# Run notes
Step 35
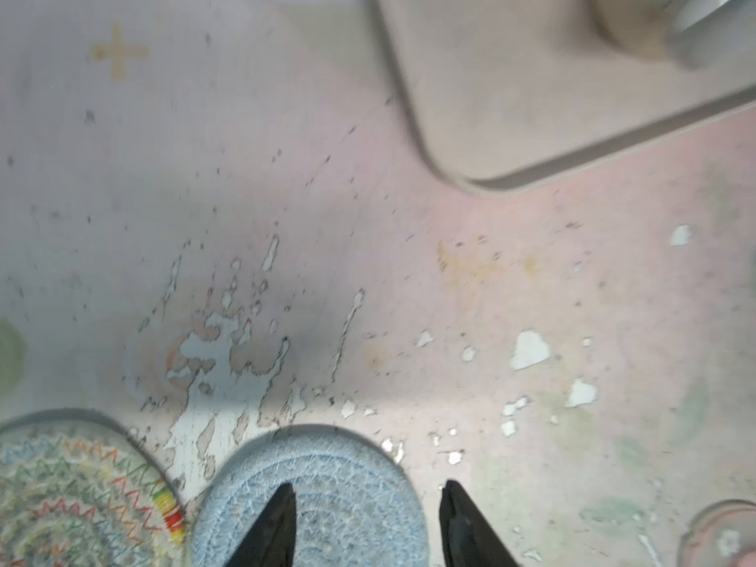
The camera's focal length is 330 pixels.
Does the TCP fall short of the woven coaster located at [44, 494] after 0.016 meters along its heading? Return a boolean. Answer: true
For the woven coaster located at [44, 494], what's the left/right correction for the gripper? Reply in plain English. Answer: Maybe 0.136 meters left.
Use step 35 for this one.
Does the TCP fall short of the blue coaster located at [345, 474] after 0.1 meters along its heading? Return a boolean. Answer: false
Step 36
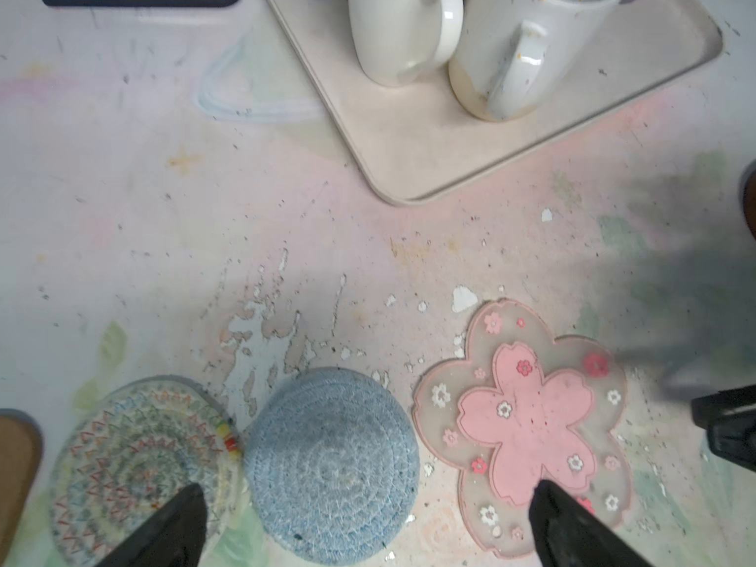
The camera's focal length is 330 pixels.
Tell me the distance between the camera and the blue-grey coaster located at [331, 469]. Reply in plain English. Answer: I'd estimate 0.205 meters.
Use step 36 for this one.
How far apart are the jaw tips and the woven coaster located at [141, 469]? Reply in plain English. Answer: About 0.172 meters straight-line.
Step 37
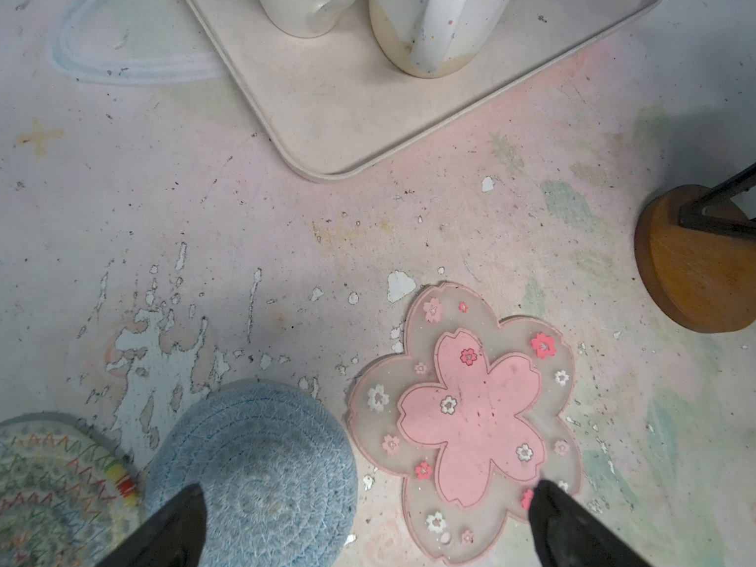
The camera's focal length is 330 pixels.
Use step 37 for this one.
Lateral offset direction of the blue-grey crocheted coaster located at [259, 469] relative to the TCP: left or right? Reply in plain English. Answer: Should be left.
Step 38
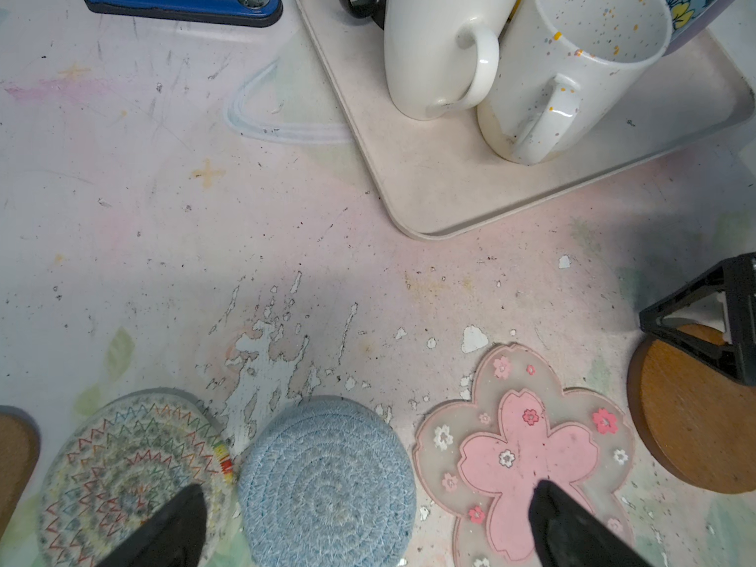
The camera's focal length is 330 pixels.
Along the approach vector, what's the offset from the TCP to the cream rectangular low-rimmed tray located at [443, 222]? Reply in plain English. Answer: About 0.197 meters.
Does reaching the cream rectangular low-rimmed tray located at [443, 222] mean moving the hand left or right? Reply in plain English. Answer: Looks like right.
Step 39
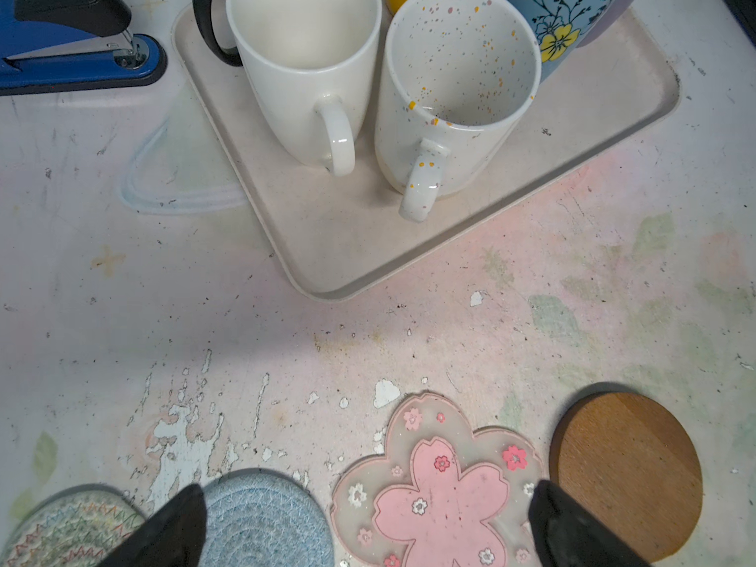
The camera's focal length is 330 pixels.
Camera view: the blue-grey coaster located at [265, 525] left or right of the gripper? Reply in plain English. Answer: Confirmed: left.
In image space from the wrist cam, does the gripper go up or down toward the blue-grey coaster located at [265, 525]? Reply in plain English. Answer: Camera frame says down.
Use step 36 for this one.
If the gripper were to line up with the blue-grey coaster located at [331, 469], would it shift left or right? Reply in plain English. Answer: I'm going with left.
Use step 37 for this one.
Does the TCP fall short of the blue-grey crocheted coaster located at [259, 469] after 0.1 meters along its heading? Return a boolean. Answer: false
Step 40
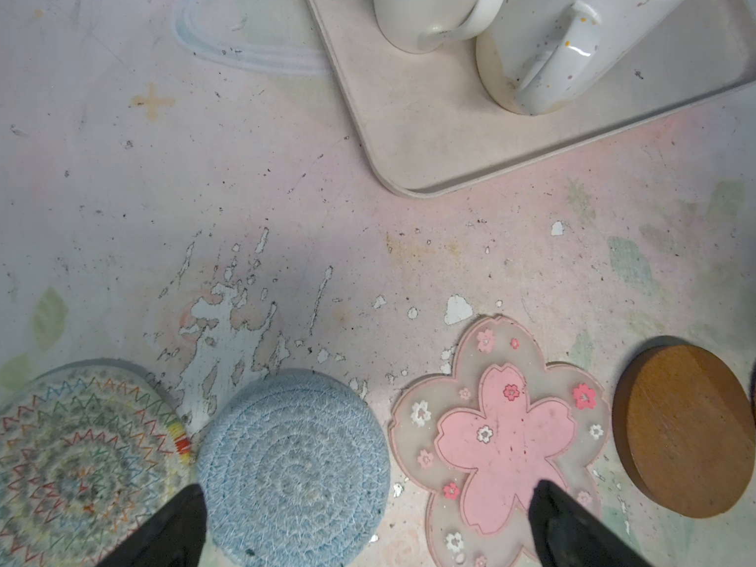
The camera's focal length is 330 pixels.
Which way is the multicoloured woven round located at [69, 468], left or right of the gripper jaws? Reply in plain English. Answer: Looks like left.
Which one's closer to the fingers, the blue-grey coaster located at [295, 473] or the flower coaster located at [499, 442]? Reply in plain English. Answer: The blue-grey coaster sits closer.
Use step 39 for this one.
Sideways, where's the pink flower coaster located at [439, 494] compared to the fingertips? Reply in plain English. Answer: Should be 0.054 meters right.
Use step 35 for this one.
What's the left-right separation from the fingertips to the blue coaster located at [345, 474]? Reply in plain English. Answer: Something like 0.009 meters left.
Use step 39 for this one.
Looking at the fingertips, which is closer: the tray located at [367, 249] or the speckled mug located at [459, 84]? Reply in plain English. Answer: It would be the tray.
